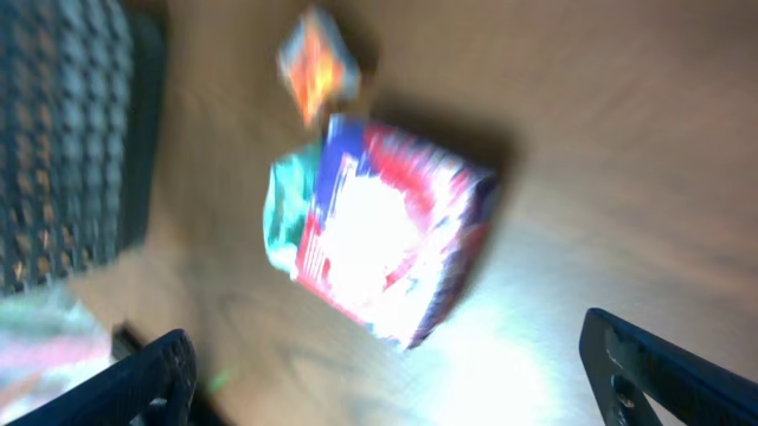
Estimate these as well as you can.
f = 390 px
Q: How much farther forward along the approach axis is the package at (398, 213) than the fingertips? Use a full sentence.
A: Ignoring sideways offset, the package at (398, 213) is ahead of the fingertips along the tool axis by 14.6 centimeters.
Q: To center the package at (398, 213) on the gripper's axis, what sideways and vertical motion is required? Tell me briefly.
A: Go 1.3 centimeters to the right and 3.0 centimeters down.
